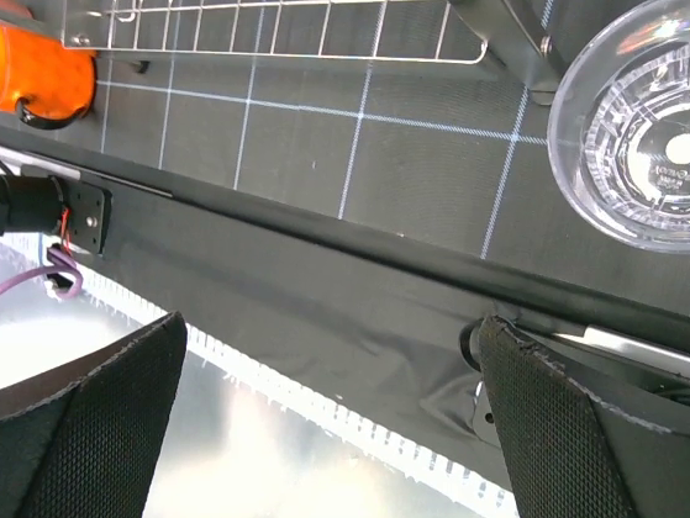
Point (280, 287) or point (675, 174), farther from camera?
Answer: point (280, 287)
Give me the depth of point (238, 271). Use inches. A rough figure will do. Number only.
Answer: 16
Now determine: point (348, 131) or point (69, 141), which is farther from the camera?
Answer: point (69, 141)
